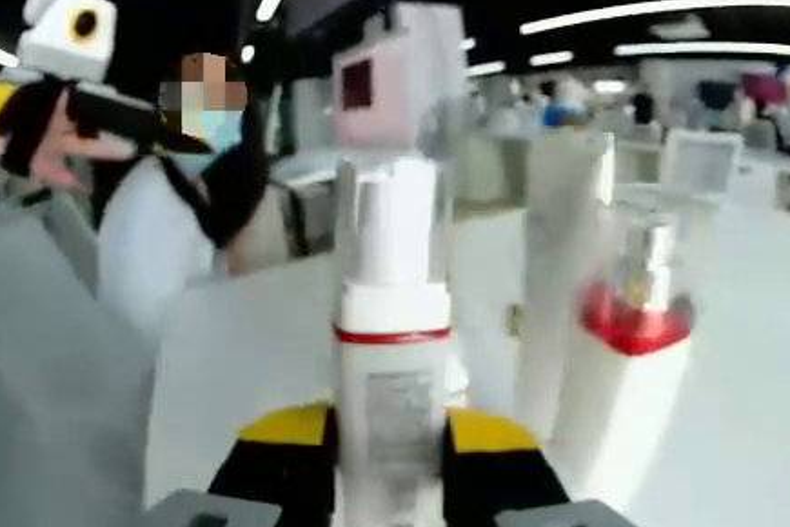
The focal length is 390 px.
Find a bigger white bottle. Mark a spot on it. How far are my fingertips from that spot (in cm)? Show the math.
Where the fingertips would meet: at (425, 389), depth: about 12.8 cm
Bigger white bottle: at (393, 326), depth: about 8.3 cm
Ahead = object depth - fingertip depth = 8.3 - 12.8 = -4.5 cm
Right of the fingertips: about -1.1 cm
Down from the fingertips: about -3.5 cm
Distance = sqrt(ahead^2 + right^2 + down^2) = sqrt((-4.5)^2 + (-1.1)^2 + (-3.5)^2) = 5.8 cm
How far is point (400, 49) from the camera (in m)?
0.680
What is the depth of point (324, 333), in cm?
37.1
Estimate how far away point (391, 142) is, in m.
0.744
